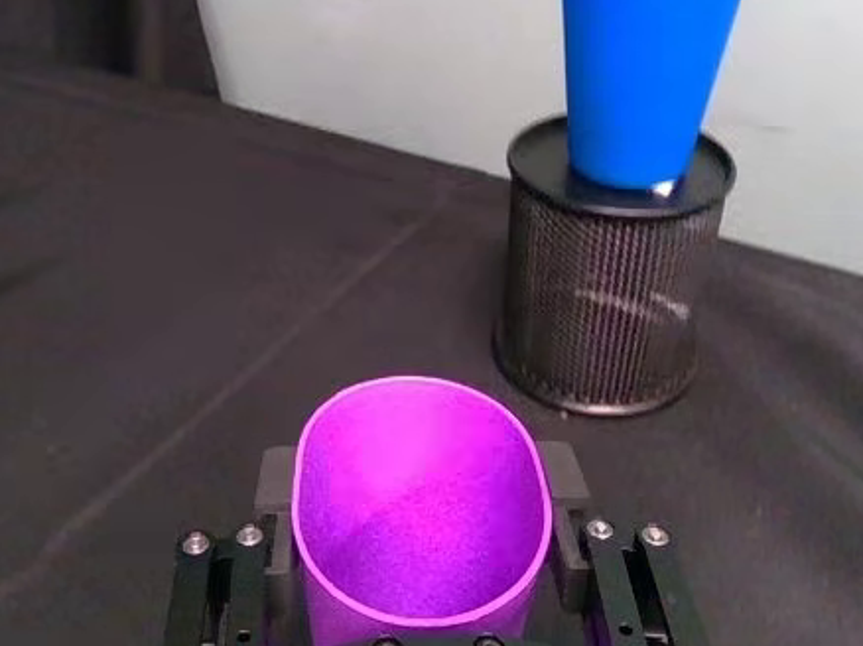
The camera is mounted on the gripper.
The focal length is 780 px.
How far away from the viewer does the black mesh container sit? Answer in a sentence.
Seen from the camera, the black mesh container lies at a depth of 0.282 m.
